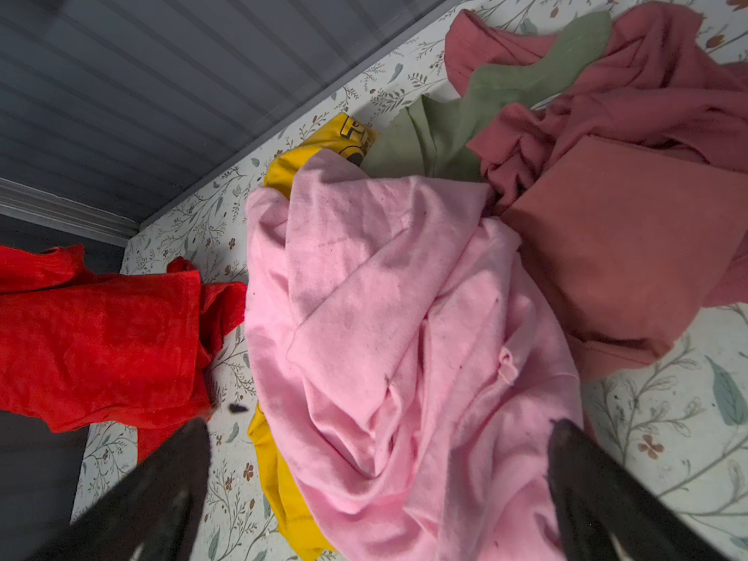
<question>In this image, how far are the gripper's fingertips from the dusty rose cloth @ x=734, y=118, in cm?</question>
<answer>roughly 23.3 cm</answer>
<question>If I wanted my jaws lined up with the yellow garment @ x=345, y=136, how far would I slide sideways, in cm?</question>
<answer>2.9 cm to the left</answer>
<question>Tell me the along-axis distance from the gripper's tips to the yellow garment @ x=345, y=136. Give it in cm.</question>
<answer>roughly 30.0 cm</answer>
